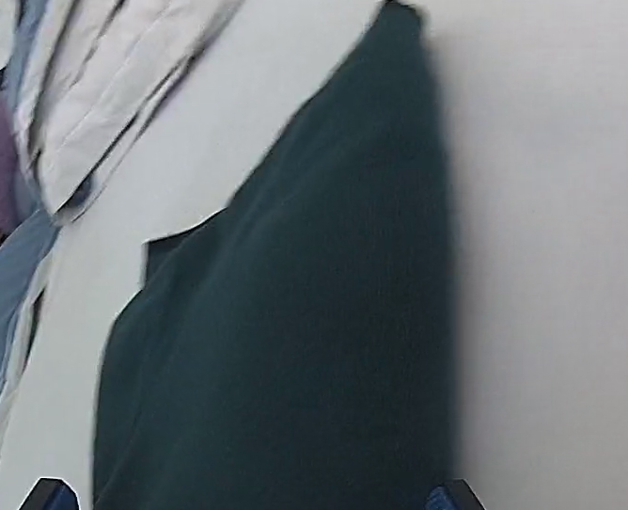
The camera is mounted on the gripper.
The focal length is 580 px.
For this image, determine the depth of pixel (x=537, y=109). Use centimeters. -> about 20.2cm
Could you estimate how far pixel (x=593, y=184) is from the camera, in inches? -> about 6.7in
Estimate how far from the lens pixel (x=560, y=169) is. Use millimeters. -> about 183mm
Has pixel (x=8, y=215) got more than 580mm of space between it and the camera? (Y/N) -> Y
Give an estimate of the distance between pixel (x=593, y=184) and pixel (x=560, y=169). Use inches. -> about 0.6in
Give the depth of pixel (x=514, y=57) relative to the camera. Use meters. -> about 0.224m
